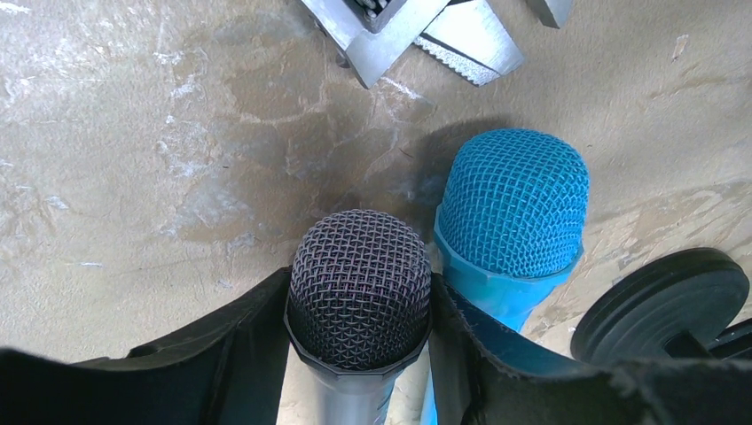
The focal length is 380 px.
how far is the blue microphone away from the gripper tips I estimate 67 mm.
